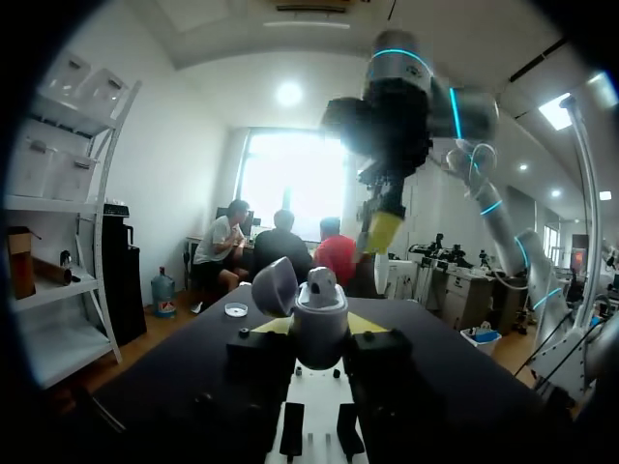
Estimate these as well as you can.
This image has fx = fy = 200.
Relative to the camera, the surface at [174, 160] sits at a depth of 1.722 m.
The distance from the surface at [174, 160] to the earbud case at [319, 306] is 2.441 m.
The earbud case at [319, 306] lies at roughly 0.088 m from the camera.
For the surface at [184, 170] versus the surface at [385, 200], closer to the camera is the surface at [385, 200].
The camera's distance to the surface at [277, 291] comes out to 0.089 m.
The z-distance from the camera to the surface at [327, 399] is 0.211 m.
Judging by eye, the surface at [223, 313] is 0.449 m from the camera.
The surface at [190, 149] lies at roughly 1.944 m from the camera.
